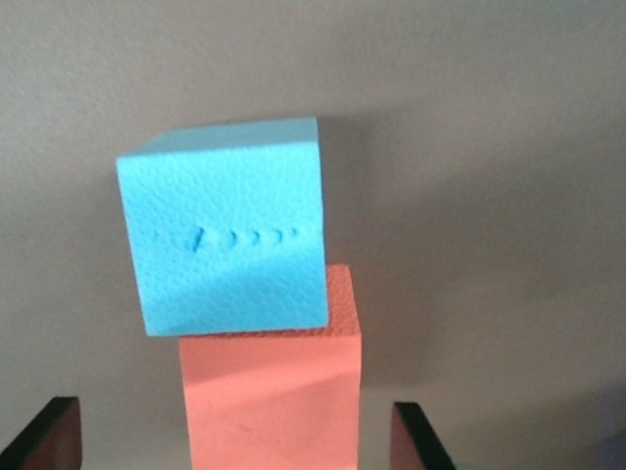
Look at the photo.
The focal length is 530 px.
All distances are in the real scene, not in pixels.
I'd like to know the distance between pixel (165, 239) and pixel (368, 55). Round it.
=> around 10 cm
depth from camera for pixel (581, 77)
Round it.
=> around 20 cm
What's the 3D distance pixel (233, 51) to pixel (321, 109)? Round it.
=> around 4 cm
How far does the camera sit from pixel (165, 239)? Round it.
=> around 16 cm
